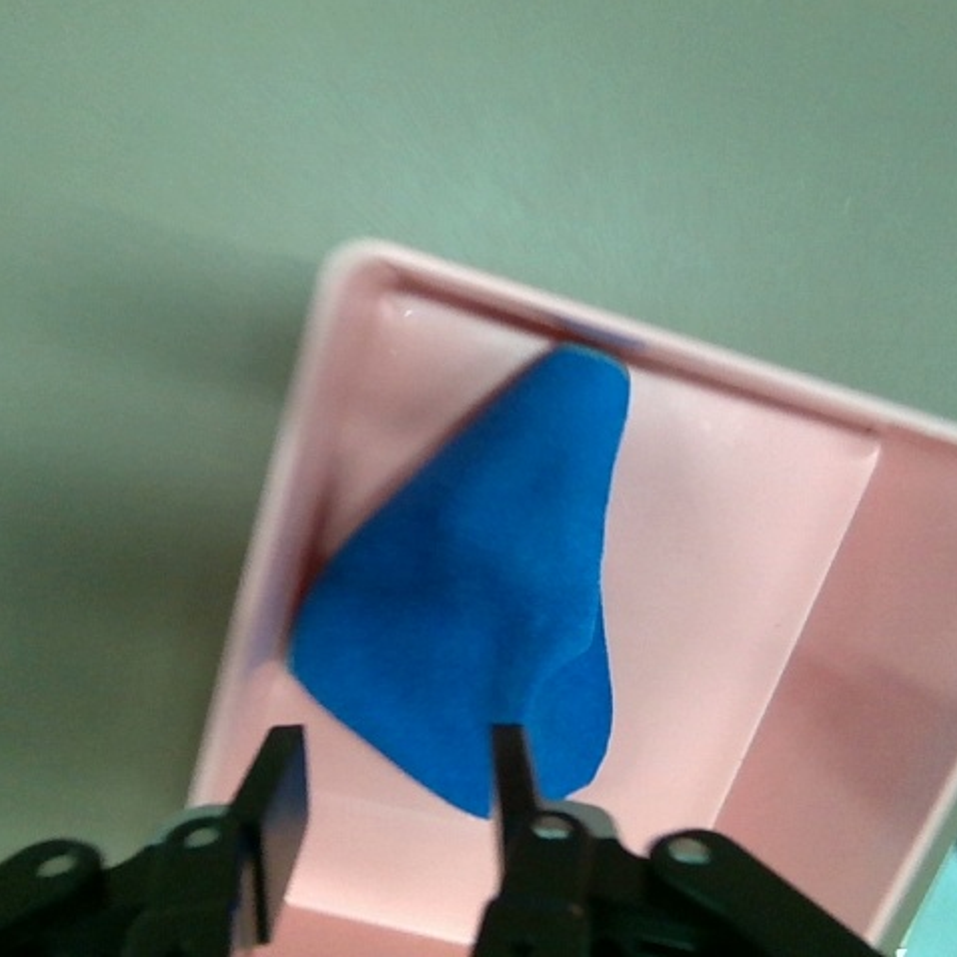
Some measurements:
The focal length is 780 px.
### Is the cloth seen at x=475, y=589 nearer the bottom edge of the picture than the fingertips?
No.

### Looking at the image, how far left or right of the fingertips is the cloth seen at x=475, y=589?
Right 2 cm.

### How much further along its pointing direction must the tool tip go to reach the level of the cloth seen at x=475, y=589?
~12 cm.

